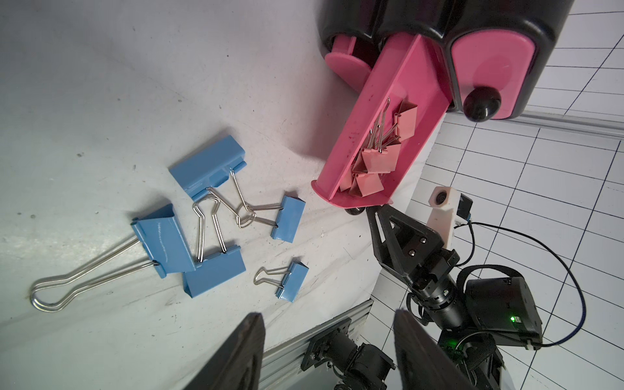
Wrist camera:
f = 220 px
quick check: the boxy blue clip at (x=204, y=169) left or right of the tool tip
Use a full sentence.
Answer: Compared with the jaws, the boxy blue clip at (x=204, y=169) is off to the left.
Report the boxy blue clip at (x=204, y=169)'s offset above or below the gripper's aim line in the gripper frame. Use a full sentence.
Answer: The gripper's vertical error to the boxy blue clip at (x=204, y=169), expressed in its own frame, is 2.9 cm up.
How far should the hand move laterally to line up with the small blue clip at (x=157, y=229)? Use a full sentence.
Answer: For the fingers to line up with the small blue clip at (x=157, y=229), the hand should shift 11.7 cm to the left.
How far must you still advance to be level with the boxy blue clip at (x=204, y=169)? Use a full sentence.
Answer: Measured along the approach axis, the fingertips are short of the boxy blue clip at (x=204, y=169) by 9.6 cm.
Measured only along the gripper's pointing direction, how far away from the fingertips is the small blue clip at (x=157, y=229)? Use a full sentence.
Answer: To be level with the small blue clip at (x=157, y=229), the gripper must still advance 6.7 cm.
